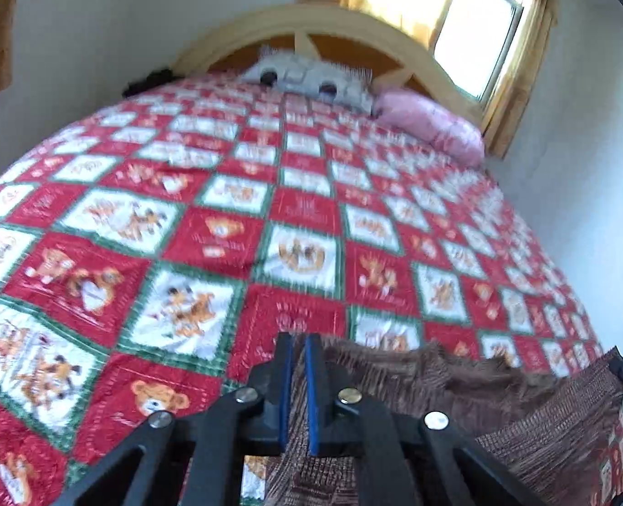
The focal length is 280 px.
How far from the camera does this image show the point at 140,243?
8.89 inches

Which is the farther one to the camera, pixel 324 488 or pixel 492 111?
pixel 492 111

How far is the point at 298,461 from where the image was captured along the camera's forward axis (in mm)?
130

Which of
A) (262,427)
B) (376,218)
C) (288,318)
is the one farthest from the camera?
(376,218)

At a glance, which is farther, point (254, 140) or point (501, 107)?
point (501, 107)

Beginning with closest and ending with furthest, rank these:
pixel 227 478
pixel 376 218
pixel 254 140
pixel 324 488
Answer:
pixel 227 478, pixel 324 488, pixel 376 218, pixel 254 140

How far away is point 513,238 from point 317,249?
1.988 ft

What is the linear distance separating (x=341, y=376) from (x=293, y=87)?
1.158m

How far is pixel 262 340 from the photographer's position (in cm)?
19.7

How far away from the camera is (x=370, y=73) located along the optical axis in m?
1.150

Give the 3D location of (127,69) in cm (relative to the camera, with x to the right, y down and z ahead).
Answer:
(-101.6, -107.0, 105.5)

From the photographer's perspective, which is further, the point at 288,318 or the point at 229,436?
the point at 288,318

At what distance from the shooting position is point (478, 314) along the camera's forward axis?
302 mm

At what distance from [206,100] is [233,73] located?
711mm

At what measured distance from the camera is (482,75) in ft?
4.044

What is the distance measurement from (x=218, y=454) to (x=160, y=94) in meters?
0.870

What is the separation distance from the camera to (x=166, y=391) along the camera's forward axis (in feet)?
0.482

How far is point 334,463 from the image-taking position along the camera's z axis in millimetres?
133

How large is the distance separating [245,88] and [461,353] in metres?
1.014

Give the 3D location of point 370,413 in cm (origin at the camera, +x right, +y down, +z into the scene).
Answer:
(1.7, 4.3, 6.5)

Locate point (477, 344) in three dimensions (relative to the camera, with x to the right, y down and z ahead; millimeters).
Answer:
(192, 101, 265)

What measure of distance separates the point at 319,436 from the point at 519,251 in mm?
699

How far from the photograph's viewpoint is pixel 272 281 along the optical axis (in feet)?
0.782
